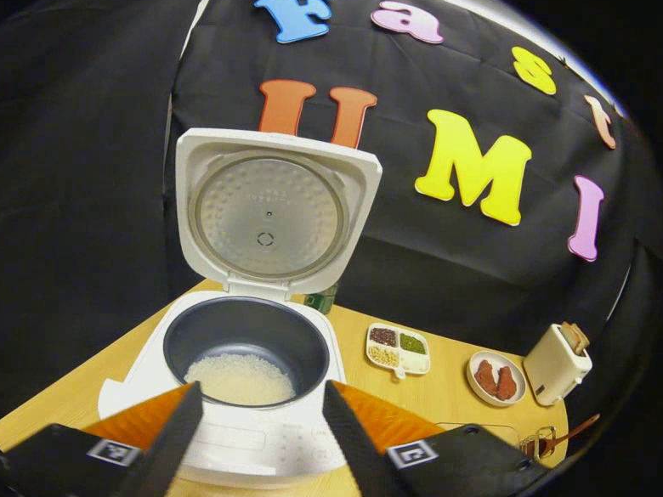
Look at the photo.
Q1. If you measured straight from the spot at (174,249) to the spot at (158,431) with a ruler, what would you get?
[A] 42 cm
[B] 83 cm
A1. [B] 83 cm

Q2. Tell me: the spot at (237,149) or the spot at (314,79), which is nearer the camera?
[A] the spot at (314,79)
[B] the spot at (237,149)
A2. [B] the spot at (237,149)

Q3. Which would the camera see as farther away: the spot at (158,431) or the spot at (294,409)?
[A] the spot at (294,409)
[B] the spot at (158,431)
A3. [A] the spot at (294,409)

Q4. Report the depth value at the spot at (359,461).
[A] 5 cm
[B] 13 cm
[C] 23 cm
[D] 8 cm
A4. [D] 8 cm

Q5. Please tell me the depth of the spot at (78,268) as seen from the camera.
[A] 105 cm
[B] 48 cm
A5. [B] 48 cm

